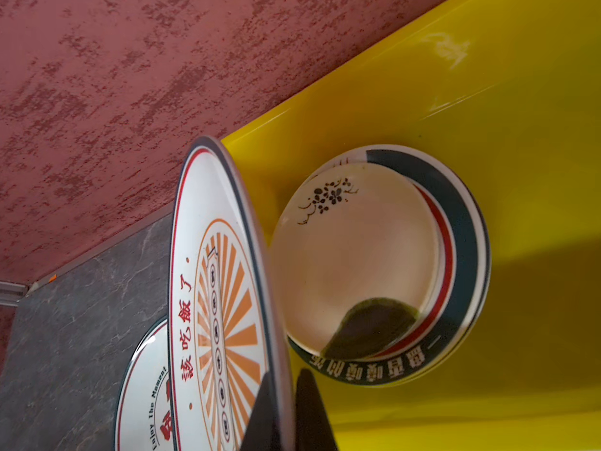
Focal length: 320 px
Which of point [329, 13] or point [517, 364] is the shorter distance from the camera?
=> Point [517, 364]
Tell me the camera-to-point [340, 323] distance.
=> Approximately 260 mm
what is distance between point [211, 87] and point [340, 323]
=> Approximately 265 mm
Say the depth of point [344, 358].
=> Approximately 247 mm
